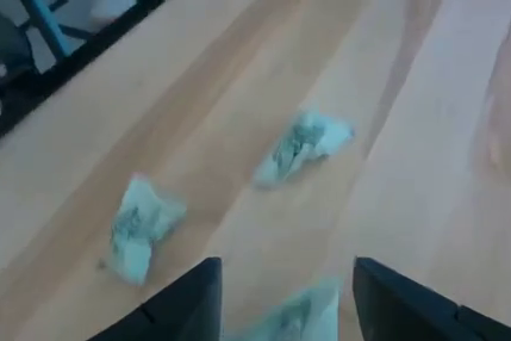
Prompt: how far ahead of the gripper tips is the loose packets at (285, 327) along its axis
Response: 1.4 centimetres

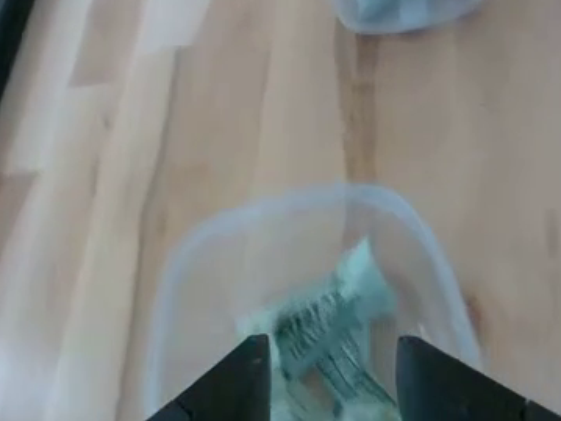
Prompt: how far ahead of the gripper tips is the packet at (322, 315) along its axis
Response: 6.3 centimetres

